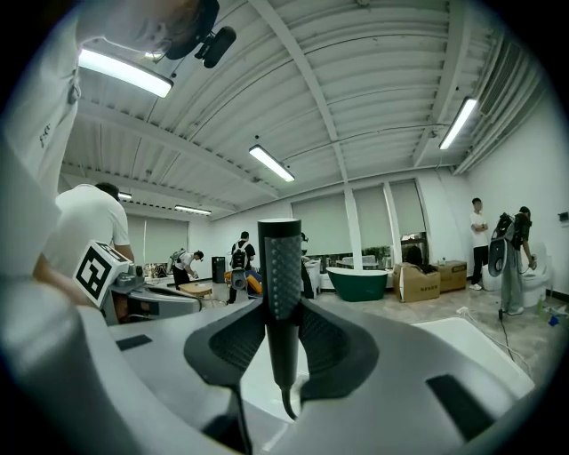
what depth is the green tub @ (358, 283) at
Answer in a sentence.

It's about 2.17 meters away.

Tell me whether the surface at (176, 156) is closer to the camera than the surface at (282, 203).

yes

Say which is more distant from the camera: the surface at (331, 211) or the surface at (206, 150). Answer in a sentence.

I'd go with the surface at (331, 211).

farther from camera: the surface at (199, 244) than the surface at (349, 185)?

yes

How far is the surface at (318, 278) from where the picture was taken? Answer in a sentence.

The depth is 3.08 meters.

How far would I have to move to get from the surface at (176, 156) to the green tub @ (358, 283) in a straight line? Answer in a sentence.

That's roughly 3.88 meters.

